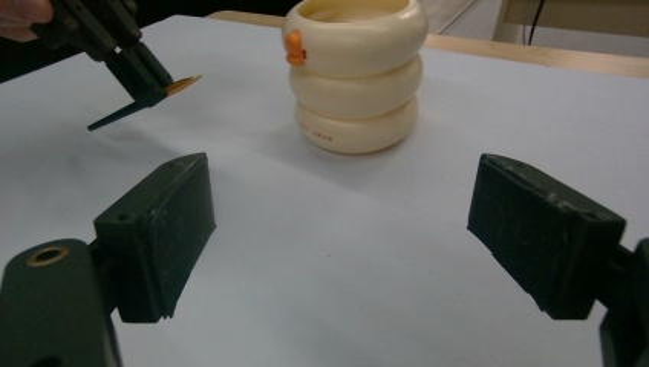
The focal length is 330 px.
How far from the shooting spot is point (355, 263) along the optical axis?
192mm

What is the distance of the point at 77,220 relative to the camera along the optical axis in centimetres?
25.1

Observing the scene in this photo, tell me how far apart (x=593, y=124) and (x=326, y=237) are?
23.1cm

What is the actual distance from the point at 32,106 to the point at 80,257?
458 mm

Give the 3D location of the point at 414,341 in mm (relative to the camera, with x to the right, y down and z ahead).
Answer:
(43, 74, 156)

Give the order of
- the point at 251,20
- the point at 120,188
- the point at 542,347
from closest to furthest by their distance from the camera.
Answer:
the point at 542,347 → the point at 120,188 → the point at 251,20

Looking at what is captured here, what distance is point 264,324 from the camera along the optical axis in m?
0.17

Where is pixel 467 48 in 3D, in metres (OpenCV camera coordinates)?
(0.192, -0.181, 0.438)

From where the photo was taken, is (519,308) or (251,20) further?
(251,20)

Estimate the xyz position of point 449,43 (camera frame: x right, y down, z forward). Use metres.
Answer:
(0.174, -0.194, 0.455)

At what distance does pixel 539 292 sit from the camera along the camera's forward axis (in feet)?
0.26

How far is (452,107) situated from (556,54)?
0.702 feet

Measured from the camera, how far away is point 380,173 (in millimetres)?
247

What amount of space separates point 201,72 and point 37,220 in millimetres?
245

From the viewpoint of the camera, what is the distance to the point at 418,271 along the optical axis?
183 millimetres

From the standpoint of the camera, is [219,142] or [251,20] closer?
[219,142]

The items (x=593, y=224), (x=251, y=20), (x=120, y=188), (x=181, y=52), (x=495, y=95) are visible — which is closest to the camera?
(x=593, y=224)

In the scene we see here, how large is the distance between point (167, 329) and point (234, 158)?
0.15m

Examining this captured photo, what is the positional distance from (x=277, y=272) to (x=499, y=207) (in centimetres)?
13.7

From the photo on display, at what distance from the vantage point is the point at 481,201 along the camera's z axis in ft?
0.31

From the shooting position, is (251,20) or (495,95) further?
(251,20)

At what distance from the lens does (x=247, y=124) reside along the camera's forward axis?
32.2 cm

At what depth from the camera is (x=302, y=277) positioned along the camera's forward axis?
0.623ft
